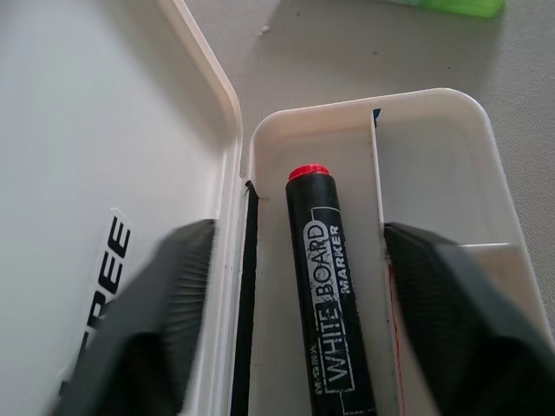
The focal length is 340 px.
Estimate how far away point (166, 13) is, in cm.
11.5
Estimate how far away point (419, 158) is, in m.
0.130
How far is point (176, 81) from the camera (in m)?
0.125
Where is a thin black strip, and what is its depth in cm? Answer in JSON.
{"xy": [247, 287], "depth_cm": 12.3}
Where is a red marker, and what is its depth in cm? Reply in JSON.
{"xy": [327, 261], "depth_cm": 11.1}
